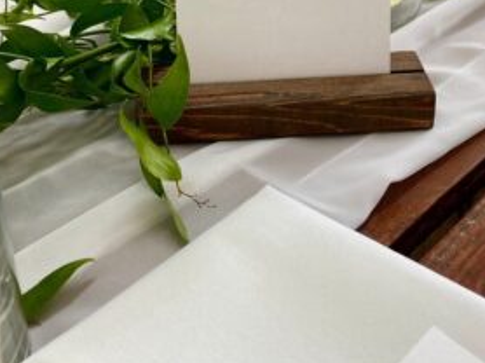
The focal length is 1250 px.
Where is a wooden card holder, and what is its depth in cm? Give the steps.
Position in the image: (313, 105)
Edges: (180, 119), (435, 95)
Size in pixels = √((435 - 180)² + (119 - 95)²) = 256 px
Actual size ≈ 14.9 cm
Distance from the camera = focal length · actual size / size in pixels = 1250 · 14.9 / 256 = 72.8 cm
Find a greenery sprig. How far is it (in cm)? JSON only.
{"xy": [91, 42], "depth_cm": 74.3}
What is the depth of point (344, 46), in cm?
73.4
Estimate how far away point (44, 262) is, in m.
0.65
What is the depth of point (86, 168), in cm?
72.2
